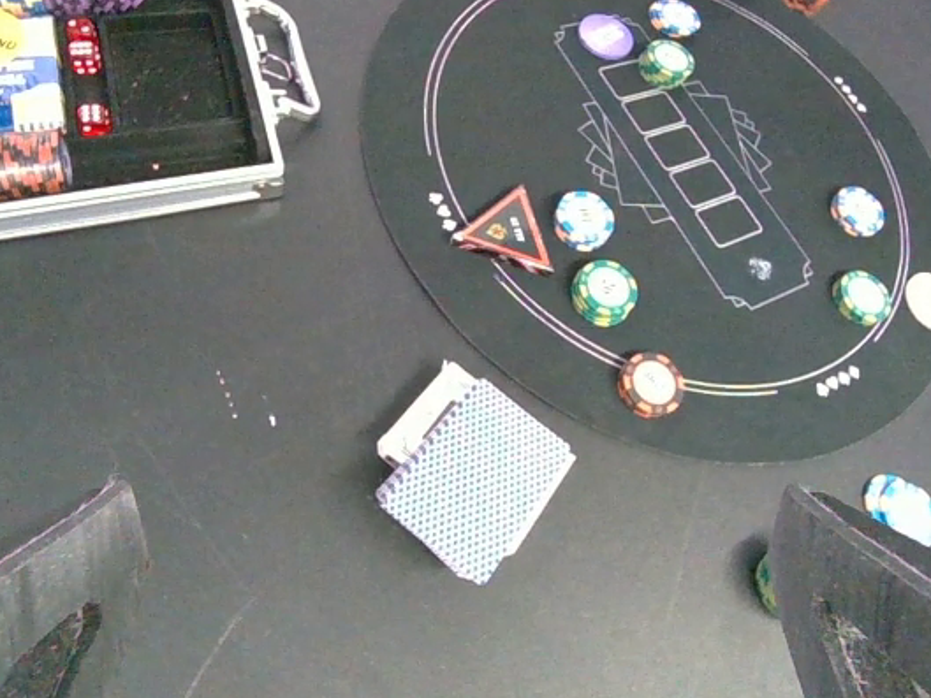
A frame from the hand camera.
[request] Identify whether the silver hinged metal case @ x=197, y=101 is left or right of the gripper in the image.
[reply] left
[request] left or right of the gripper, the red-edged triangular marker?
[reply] right
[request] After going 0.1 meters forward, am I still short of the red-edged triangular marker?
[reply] yes
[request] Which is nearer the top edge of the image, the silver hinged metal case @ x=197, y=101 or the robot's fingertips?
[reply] the silver hinged metal case @ x=197, y=101
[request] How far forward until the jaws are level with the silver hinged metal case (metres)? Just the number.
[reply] 0.390
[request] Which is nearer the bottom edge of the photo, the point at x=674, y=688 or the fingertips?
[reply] the point at x=674, y=688
